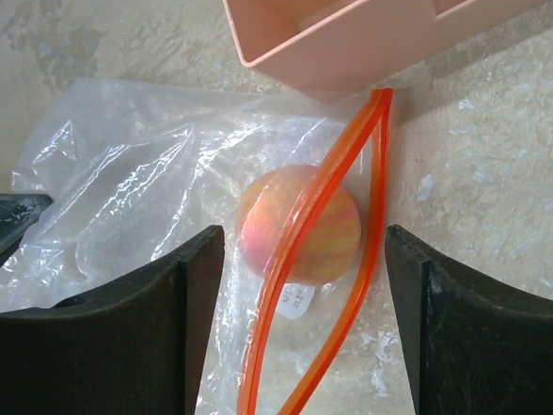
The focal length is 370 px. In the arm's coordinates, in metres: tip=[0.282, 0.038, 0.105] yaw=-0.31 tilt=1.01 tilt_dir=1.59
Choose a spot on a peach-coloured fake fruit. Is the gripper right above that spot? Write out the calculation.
Peach-coloured fake fruit: pixel (329, 250)
Going straight down, the gripper lands at: (355, 226)
Error right in the picture ≈ -0.009 m
Error up in the picture ≈ -0.012 m
Picture right, in the arm's axes = (cos(yaw), sin(yaw)) = (cos(-0.31), sin(-0.31)) = (0.952, -0.305)
Picture up, in the arm's axes = (-sin(yaw), cos(yaw)) = (0.305, 0.952)
Move = error right * picture right + error up * picture up = -0.009 * (0.952, -0.305) + (-0.012) * (0.305, 0.952) = (-0.012, -0.009) m
Goal = tip + move = (0.282, 0.038) + (-0.012, -0.009) = (0.270, 0.029) m
Distance to move = sqrt((-0.012)^2 + (-0.009)^2) = 0.015 m
Lined up (within 0.02 m)? 0.015 < 0.02, so yes
